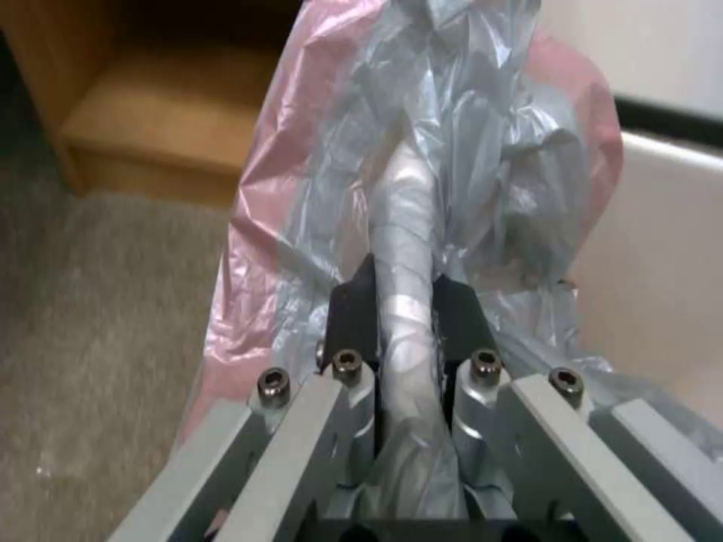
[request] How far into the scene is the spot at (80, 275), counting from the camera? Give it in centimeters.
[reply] 38.3 centimeters
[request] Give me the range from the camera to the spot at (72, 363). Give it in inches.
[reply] 13.5 inches
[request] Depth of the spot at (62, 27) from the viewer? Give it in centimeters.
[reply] 36.7 centimeters
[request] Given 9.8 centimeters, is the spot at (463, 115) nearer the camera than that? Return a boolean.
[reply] false
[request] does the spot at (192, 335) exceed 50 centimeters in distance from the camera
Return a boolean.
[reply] false
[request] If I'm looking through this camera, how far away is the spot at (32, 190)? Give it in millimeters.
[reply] 417 millimeters
